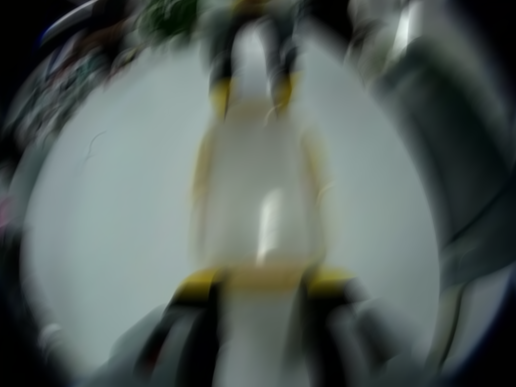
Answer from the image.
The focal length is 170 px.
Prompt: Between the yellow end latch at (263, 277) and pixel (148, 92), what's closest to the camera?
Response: It looks like the yellow end latch at (263, 277) is nearer.

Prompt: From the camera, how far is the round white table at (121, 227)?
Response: The camera is 5.5 inches from the round white table at (121, 227).

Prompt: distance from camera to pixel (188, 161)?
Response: Estimated at 6.8 inches.

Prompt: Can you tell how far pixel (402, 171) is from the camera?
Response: Around 6.5 inches.

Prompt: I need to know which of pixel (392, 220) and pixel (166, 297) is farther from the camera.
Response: Pixel (392, 220) lies farther out.

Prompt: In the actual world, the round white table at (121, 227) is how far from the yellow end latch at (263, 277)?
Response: I get 6.3 inches.

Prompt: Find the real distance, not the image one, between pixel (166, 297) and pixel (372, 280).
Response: About 7.2 inches, straight-line.

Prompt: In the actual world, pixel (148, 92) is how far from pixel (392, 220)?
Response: It comes to 18.7 inches.

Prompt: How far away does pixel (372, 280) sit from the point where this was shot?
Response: That's 4.6 inches.

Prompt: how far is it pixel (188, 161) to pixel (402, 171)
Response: ~10.4 inches

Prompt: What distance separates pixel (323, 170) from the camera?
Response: Depth: 6.5 inches.

